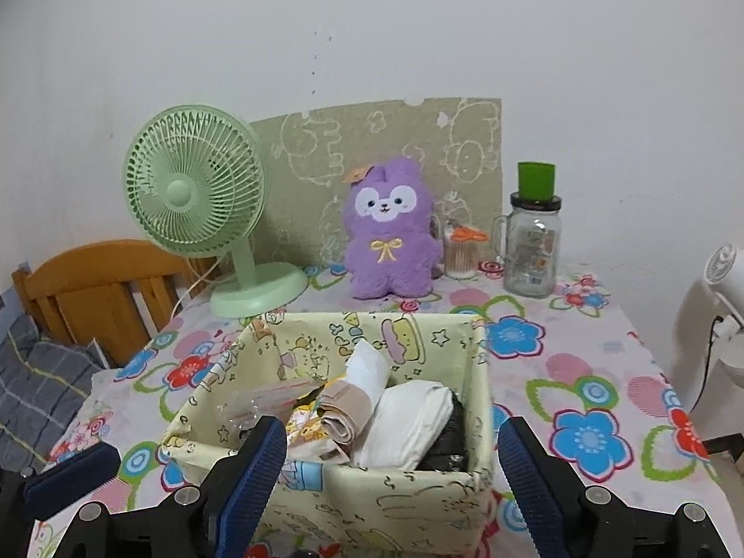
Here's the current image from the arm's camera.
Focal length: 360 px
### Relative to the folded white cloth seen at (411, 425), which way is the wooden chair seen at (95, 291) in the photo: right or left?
left

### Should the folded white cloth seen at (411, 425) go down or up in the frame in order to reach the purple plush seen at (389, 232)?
up

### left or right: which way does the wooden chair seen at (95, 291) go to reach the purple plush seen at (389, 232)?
right

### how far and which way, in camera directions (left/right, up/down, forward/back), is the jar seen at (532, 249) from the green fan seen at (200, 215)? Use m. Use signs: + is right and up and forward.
0.431, -0.036, 0.058

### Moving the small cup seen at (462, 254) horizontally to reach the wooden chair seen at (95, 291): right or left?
left

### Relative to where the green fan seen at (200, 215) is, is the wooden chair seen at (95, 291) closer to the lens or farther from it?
farther

